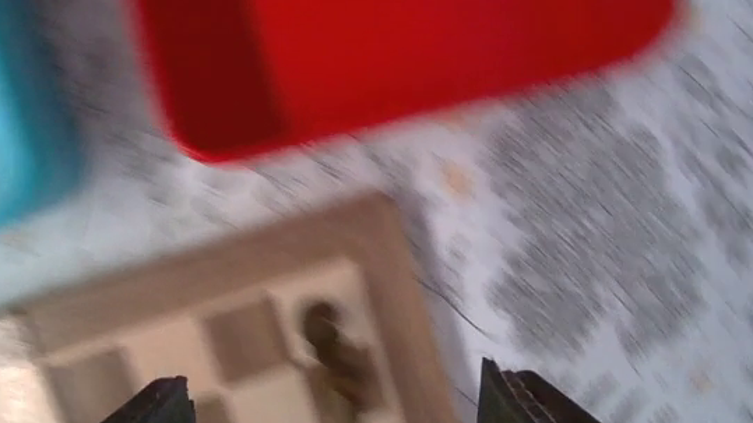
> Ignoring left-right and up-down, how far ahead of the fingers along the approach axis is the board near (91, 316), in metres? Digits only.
0.106
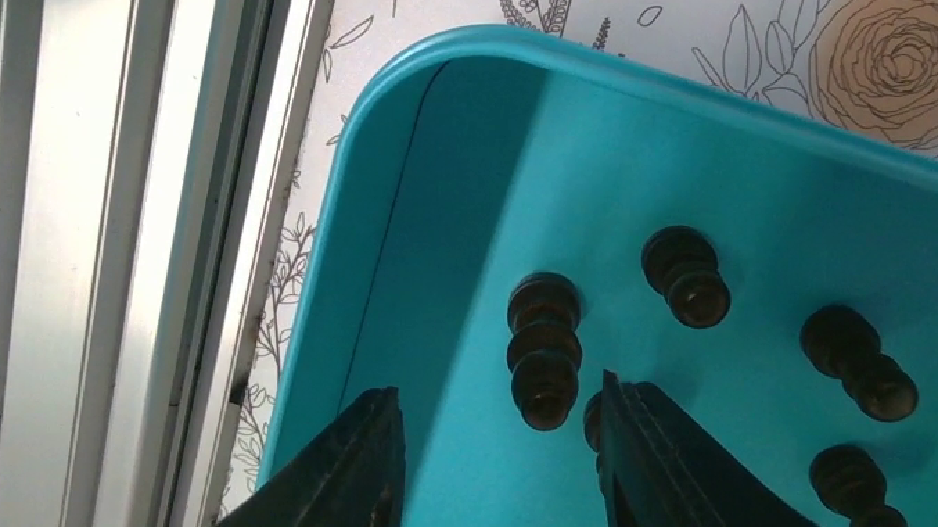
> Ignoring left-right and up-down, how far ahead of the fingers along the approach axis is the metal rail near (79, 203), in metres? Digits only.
0.052
